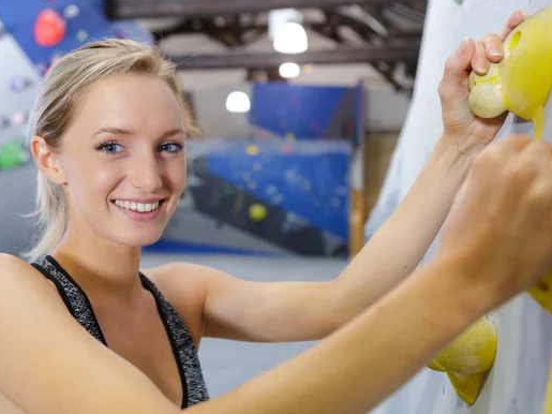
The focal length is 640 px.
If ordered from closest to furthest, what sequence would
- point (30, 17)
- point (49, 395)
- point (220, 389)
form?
1. point (49, 395)
2. point (220, 389)
3. point (30, 17)

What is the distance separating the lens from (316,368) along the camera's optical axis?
50cm

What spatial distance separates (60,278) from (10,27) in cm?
351

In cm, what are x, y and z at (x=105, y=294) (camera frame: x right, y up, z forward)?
(-27, -14, 101)

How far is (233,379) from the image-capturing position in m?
2.82

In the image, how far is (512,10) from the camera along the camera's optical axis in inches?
32.2

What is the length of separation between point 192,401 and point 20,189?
3480 millimetres

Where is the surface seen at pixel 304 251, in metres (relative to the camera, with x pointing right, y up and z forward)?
(0.34, -0.52, 7.46)

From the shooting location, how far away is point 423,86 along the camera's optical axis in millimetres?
1486

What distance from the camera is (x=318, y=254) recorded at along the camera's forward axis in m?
7.45

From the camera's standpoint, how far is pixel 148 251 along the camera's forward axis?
24.3 ft

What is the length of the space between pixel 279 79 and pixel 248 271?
386cm

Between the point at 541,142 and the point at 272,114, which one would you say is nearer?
the point at 541,142

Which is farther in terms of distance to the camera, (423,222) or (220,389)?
(220,389)

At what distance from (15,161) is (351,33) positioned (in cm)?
624

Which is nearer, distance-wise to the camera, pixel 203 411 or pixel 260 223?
pixel 203 411

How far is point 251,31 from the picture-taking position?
912 cm

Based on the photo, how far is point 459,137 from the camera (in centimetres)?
84

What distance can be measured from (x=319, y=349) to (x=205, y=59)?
6.50 meters

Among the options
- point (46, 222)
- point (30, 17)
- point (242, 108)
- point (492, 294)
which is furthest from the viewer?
point (242, 108)

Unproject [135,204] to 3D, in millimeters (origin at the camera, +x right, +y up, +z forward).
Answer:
(-199, 4, 916)

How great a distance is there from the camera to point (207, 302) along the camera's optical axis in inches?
47.0

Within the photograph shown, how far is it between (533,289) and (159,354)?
2.02 ft
